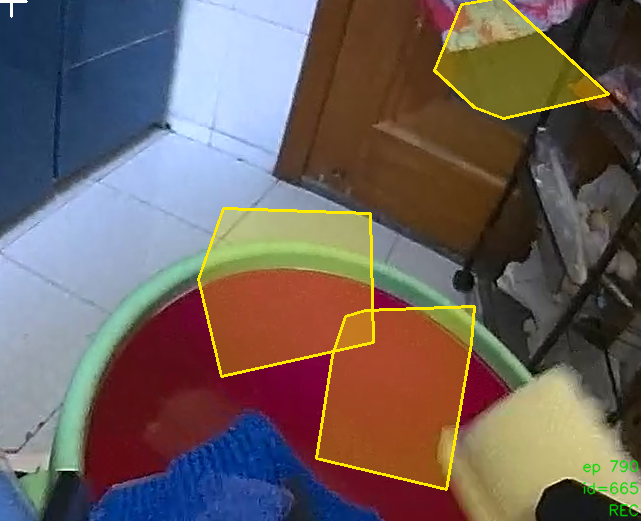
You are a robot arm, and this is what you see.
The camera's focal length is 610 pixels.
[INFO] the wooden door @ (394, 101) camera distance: 4 ft.
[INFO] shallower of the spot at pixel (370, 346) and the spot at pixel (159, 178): The spot at pixel (370, 346).
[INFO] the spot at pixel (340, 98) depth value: 4 ft.
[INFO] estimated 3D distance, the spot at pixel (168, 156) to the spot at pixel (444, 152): 2 ft.
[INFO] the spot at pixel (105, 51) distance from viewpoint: 3 ft.
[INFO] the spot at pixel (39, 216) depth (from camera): 3 ft.
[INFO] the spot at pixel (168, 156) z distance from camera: 4 ft.
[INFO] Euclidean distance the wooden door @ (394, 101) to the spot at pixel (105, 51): 2 ft.
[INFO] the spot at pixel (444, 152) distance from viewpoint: 4 ft.
